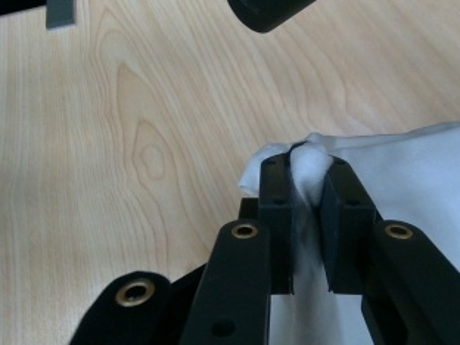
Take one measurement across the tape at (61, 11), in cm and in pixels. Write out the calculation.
Physical size ~ 2.3 cm
Edges: (46, 10), (74, 10)
Size in pixels = 74 - 46 = 28 px
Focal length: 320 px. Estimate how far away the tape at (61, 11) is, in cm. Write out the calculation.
Distance = focal length * physical size / size in pixels = 320 * 2.3 / 28 = 26.3 cm
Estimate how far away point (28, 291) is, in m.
0.148
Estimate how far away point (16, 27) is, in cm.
25.1
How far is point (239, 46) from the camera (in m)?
0.232
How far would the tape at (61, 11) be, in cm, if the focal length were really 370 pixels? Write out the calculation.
Distance = focal length * physical size / size in pixels = 370 * 2.3 / 28 = 30.4 cm
